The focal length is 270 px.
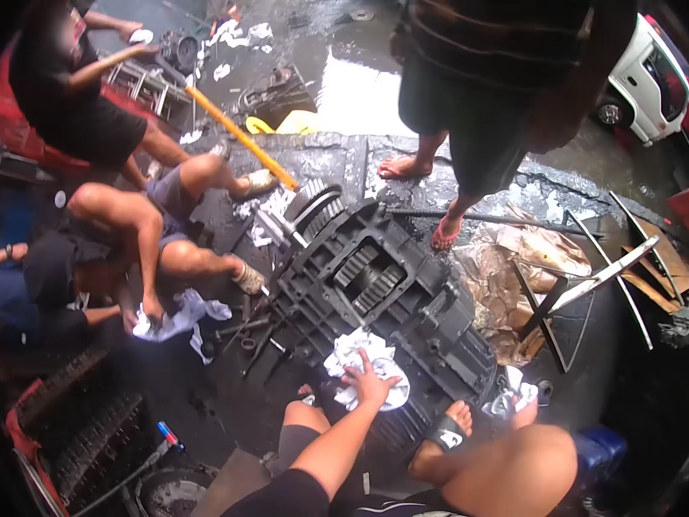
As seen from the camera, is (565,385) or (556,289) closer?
(556,289)

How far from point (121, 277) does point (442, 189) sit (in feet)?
5.72

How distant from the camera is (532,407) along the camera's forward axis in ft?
1.37

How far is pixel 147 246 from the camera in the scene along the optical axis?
2.137 feet

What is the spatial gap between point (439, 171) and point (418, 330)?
84.3cm

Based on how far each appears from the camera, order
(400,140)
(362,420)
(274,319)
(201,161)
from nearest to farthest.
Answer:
1. (362,420)
2. (201,161)
3. (274,319)
4. (400,140)

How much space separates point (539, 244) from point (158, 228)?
1612mm

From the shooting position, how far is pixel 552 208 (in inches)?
43.69

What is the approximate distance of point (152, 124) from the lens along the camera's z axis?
0.76 metres

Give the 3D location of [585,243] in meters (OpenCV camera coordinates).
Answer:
(1.329, -0.092, 0.998)

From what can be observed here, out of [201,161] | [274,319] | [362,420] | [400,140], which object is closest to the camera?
[362,420]

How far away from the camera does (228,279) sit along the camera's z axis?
117.7 centimetres

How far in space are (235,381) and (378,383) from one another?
0.91m

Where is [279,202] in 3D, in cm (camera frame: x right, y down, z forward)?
(-30.9, -26.6, 120.6)

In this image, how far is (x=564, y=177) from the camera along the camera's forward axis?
1.09 meters

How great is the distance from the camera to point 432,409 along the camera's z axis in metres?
0.61

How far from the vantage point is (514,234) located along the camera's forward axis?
1088 mm

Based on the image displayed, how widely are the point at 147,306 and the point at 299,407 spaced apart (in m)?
0.57

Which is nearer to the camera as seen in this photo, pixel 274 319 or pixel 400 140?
pixel 274 319

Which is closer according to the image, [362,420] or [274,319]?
[362,420]

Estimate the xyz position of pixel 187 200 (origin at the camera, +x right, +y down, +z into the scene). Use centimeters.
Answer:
(-58.2, -22.0, 84.3)

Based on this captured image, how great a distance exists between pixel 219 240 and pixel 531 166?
5.639 feet

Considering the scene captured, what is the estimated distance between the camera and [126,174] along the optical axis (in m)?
1.07
